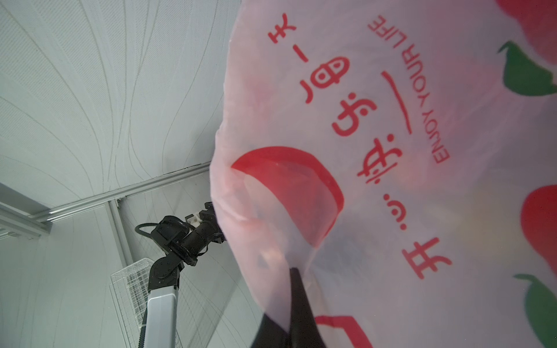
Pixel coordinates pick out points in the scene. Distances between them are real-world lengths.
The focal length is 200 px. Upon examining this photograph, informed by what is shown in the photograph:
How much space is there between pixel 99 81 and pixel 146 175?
42.9 cm

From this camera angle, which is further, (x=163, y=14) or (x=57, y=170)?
(x=57, y=170)

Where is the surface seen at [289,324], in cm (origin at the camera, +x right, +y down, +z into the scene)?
(0.2, 4.3, 5.9)

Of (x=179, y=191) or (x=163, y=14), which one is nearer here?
(x=163, y=14)

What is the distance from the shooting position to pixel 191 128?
0.669 meters

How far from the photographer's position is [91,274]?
62.2cm

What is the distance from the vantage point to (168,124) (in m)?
0.597

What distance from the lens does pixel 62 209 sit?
64.3 centimetres

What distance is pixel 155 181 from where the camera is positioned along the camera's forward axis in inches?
31.16

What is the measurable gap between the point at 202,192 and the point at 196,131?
28.5cm

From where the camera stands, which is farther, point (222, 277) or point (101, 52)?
point (222, 277)

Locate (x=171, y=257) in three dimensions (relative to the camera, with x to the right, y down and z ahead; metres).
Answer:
(-0.272, 0.192, 0.468)

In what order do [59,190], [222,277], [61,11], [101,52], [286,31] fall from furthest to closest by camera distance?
[222,277]
[59,190]
[101,52]
[61,11]
[286,31]

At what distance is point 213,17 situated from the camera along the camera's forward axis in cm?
41.5

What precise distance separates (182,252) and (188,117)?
0.377m

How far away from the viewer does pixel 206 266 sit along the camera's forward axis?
0.773 m

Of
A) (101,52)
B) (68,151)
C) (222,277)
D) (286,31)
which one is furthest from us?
(222,277)

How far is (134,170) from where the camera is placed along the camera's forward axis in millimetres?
692

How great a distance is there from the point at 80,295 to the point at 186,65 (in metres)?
0.717

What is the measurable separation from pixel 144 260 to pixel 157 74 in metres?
0.487

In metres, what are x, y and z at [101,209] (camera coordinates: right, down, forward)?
(-0.657, 0.126, 0.700)

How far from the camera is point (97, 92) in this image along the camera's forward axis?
0.411 m

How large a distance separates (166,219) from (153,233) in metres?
0.043
